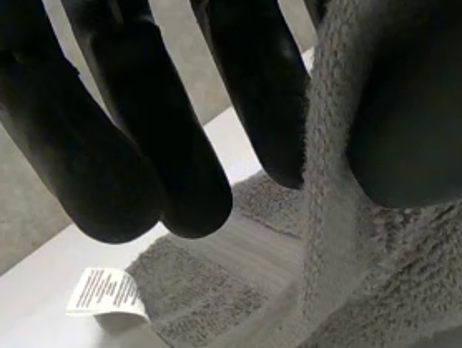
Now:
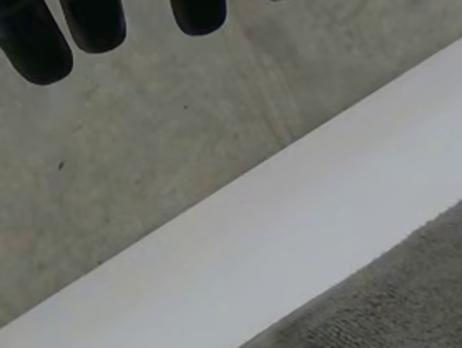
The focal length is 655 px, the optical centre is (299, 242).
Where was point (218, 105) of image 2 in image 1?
hidden
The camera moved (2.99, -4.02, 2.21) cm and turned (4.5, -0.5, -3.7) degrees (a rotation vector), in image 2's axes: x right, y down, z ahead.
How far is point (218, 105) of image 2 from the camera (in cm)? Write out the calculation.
In image 1: hidden, so can't triangulate
Depth ≈ 65.3 cm
